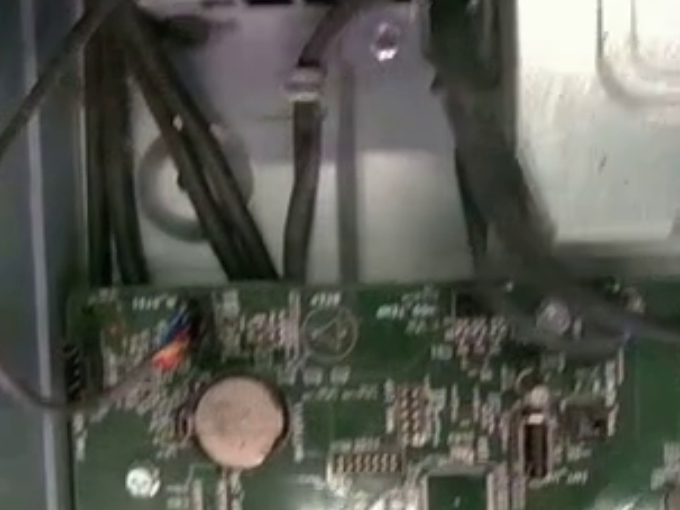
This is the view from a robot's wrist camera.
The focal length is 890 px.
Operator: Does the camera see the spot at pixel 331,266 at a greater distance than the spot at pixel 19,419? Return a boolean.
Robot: true
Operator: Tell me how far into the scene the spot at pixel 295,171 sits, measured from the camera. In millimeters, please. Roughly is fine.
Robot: Roughly 216 millimeters.
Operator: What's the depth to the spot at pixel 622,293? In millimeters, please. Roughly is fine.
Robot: Somewhere near 194 millimeters.
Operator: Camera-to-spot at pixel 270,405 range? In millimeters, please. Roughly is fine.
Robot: The camera is 197 millimeters from the spot at pixel 270,405.
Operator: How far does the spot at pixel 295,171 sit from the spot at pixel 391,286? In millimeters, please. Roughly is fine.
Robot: About 38 millimeters.
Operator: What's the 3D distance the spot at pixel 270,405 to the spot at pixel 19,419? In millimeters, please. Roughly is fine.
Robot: About 52 millimeters.
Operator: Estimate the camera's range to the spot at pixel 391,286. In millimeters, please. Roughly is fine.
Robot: Approximately 200 millimeters.
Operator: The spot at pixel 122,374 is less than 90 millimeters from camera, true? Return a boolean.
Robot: false
